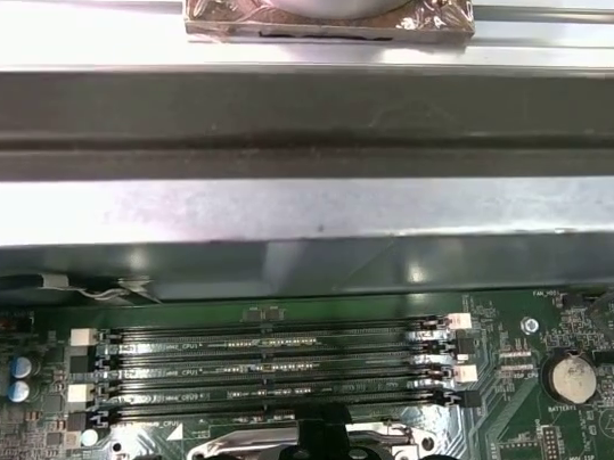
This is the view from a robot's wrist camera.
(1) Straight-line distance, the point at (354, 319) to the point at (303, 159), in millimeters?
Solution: Looks like 154 mm.
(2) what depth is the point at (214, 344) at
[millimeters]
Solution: I'd say 187 mm.
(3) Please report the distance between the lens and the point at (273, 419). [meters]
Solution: The camera is 0.182 m from the point at (273, 419).
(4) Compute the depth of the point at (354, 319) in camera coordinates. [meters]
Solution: 0.195 m from the camera.
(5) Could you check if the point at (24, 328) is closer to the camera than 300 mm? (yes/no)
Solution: Yes.
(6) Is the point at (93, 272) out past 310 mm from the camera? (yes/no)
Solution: No.
